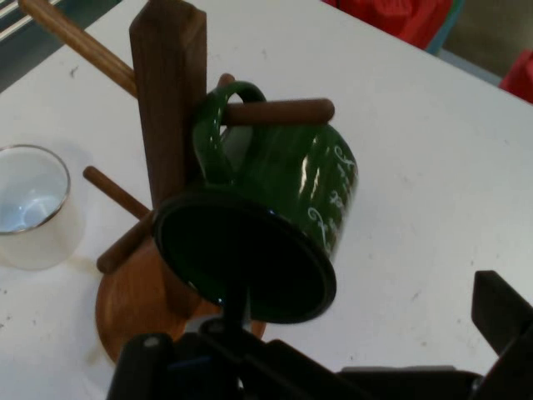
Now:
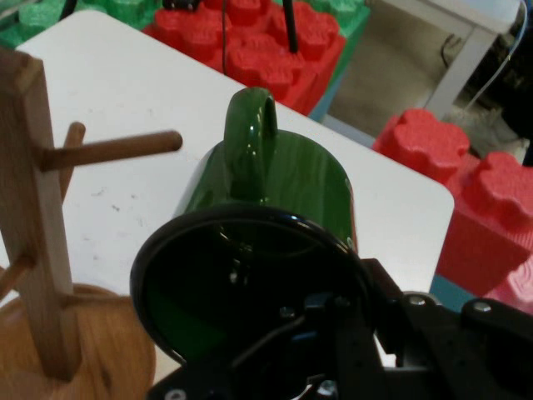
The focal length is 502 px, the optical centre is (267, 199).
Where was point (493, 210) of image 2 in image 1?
out of view
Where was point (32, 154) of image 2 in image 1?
[187, 108]
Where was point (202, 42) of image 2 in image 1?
out of view
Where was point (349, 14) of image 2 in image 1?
out of view
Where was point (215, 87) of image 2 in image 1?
[329, 22]
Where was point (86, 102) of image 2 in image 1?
hidden
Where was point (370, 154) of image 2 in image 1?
[498, 97]
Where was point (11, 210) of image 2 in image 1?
[161, 159]
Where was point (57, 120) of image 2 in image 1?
hidden
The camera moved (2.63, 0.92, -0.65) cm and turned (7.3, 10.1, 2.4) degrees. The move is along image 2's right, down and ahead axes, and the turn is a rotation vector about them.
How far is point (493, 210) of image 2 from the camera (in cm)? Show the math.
Same point in image 1: out of view, so can't triangulate
Estimated depth ≈ 80.7 cm
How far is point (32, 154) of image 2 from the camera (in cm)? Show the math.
Same point in image 1: (187, 108)
Lens distortion: small
Without the rotation = (187, 108) rotated by (-7.3, -10.1, -2.4) degrees = (92, 176)
Parallax in x = 92 − 32 = 60 px
Pixels from centre = 92 − 267 = -175 px
Depth = (focal length × move right − pixels from centre × move ahead) / parallax = (502 × 2.63 − (-175) × (-0.65)) / 60 = (1320.26 − 113.75) / 60 = 1206.51 / 60 = 20.1 cm
